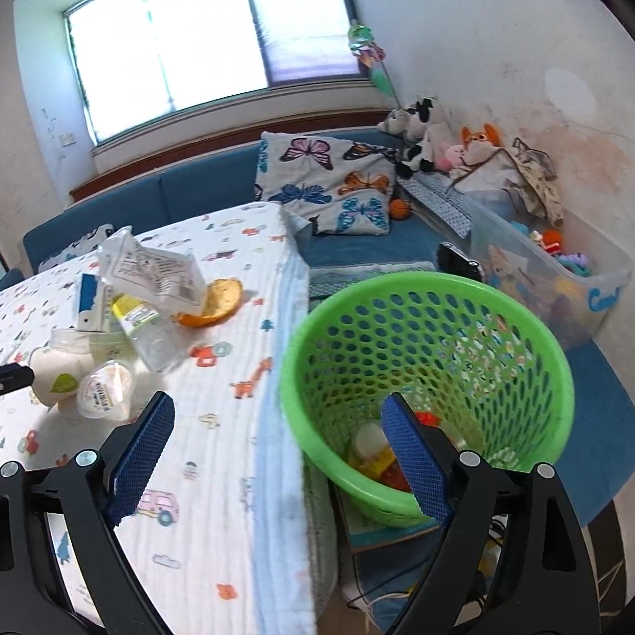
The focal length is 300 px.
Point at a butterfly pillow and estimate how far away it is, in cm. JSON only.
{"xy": [329, 188], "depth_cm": 111.9}
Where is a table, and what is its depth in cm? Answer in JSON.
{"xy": [226, 489], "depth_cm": 18.4}
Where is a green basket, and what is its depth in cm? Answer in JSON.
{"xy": [422, 352], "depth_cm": 36.9}
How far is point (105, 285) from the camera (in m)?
0.302
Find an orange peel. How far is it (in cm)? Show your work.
Position in the image: (217, 301)
Opposite edges: (190, 328), (240, 281)
Span in pixels = sqrt((240 - 190)**2 + (328 - 281)**2) = 69 px
Physical span ~ 7.8 cm
Depth = focal length * physical span / span in pixels = 300 * 7.8 / 69 = 33.9 cm
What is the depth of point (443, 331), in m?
0.338
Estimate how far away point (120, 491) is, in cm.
6.4
